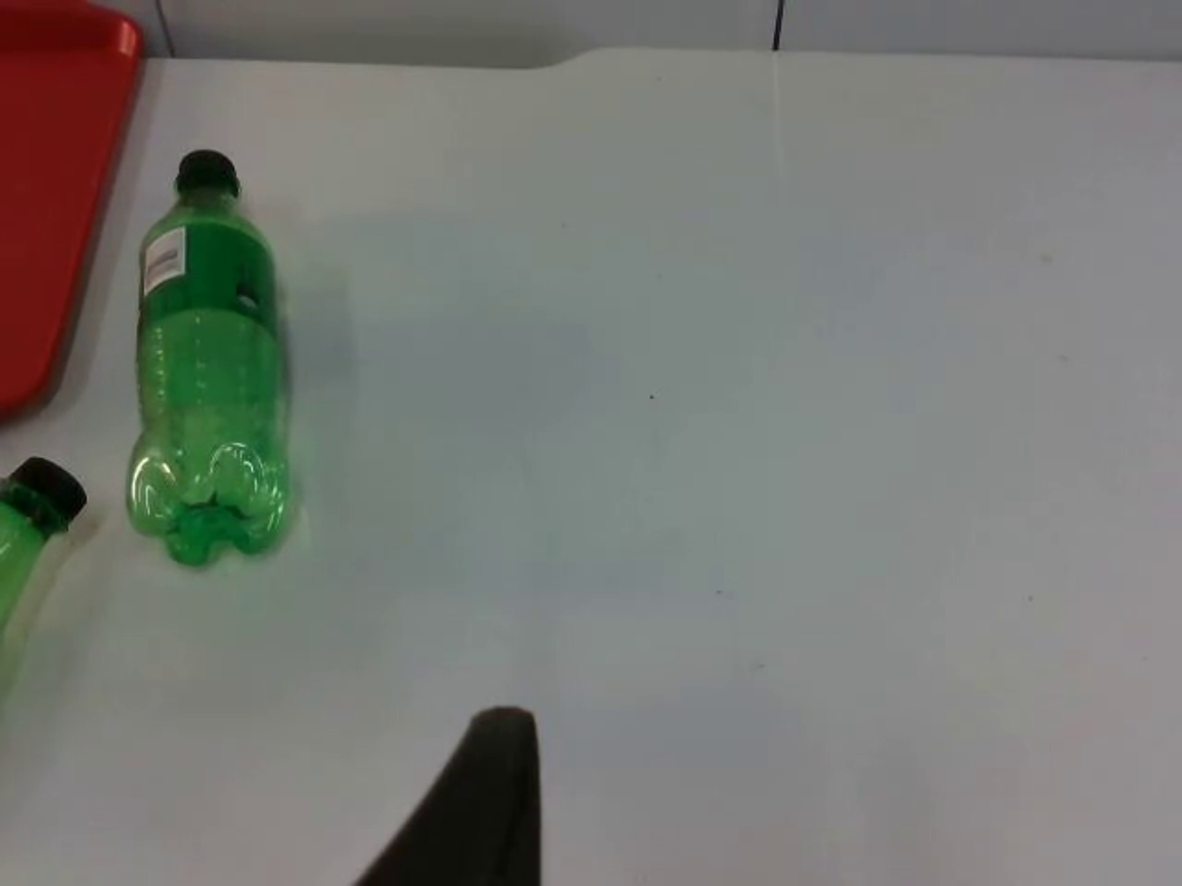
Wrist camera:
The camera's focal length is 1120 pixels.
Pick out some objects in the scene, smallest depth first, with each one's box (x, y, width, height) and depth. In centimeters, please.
green plastic bottle: [127, 151, 161, 414]; 43.8 cm
red plastic tray: [0, 0, 142, 415]; 70.3 cm

